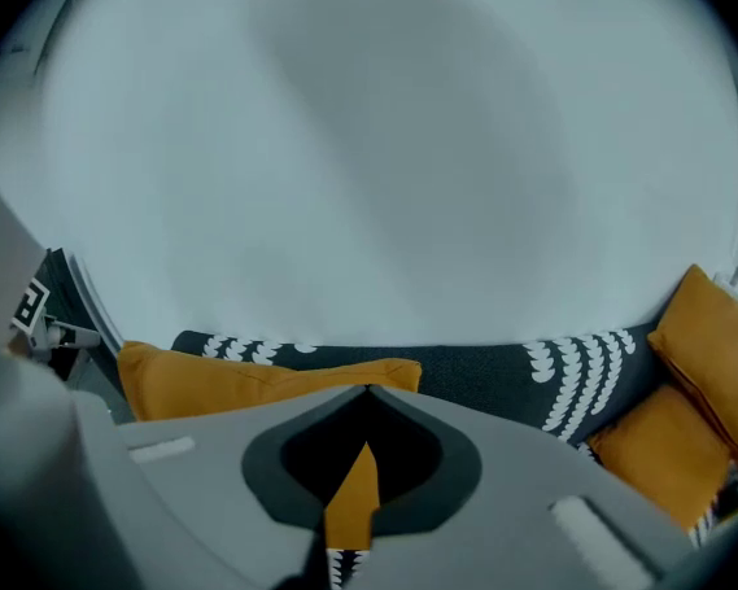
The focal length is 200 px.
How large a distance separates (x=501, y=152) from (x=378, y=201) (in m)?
0.15

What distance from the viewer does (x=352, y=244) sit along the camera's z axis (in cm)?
23.4

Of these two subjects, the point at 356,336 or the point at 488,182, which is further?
the point at 356,336

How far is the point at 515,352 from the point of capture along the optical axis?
0.26m

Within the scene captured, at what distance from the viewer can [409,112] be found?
153 mm

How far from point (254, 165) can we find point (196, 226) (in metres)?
0.15

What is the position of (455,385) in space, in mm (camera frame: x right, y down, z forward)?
(125, 132, 256)

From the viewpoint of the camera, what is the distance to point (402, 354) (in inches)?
11.25

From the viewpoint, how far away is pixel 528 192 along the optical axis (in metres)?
0.18

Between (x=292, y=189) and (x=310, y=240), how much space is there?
0.07 meters

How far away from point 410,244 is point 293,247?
148mm

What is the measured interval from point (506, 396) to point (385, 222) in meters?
0.30

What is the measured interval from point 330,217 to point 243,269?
6.36 inches

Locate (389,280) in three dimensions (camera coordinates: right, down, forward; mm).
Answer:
(27, -19, 253)

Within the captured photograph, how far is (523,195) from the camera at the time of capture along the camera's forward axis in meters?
0.18

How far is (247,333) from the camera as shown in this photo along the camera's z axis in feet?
1.10

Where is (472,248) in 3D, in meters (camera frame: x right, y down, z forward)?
(0.127, -0.057, 0.220)

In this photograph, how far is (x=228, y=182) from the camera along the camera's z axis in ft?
0.67

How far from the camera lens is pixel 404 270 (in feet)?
0.80

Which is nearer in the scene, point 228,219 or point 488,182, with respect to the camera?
point 488,182
